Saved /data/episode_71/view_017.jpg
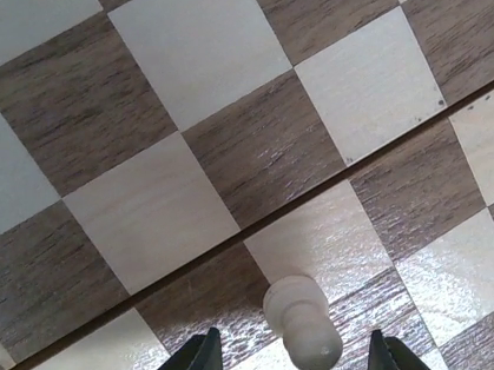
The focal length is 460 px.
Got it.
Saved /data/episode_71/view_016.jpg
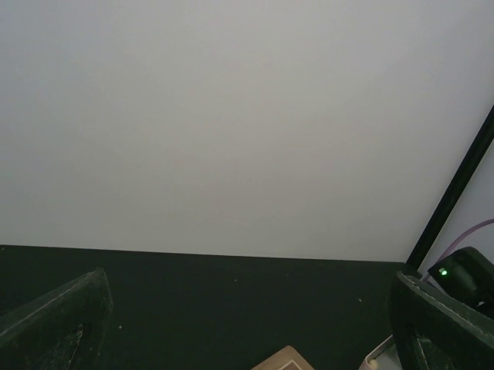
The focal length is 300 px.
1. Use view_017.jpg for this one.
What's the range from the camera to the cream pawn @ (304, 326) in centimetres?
9.7 centimeters
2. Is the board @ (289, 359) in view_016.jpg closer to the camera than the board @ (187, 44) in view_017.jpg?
no
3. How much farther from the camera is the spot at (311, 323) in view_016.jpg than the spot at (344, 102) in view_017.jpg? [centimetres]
47.6 centimeters
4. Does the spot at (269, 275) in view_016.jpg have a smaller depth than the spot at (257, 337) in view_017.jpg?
no
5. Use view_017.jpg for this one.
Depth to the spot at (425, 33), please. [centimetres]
11.2 centimeters
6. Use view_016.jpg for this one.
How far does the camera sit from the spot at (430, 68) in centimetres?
68.6 centimeters
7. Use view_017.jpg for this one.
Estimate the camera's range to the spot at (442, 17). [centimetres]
11.1 centimeters
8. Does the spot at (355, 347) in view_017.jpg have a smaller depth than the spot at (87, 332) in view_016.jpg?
no
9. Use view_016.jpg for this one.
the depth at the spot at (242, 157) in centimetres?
65.3 centimeters
